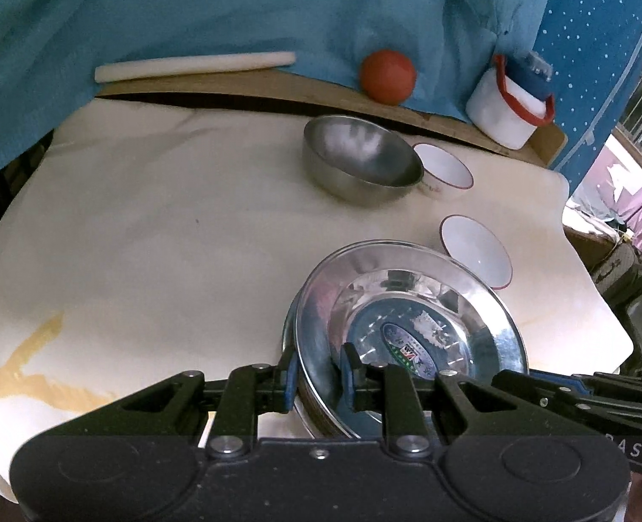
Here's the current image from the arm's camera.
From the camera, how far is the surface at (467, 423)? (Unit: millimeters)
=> 63 mm.
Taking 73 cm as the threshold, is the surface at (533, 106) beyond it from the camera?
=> No.
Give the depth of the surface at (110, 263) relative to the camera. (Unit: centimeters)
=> 18 cm.
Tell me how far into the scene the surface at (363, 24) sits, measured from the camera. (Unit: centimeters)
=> 29 cm.
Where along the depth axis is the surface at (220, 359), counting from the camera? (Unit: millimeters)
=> 167 mm.
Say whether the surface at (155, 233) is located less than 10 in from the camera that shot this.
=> Yes.
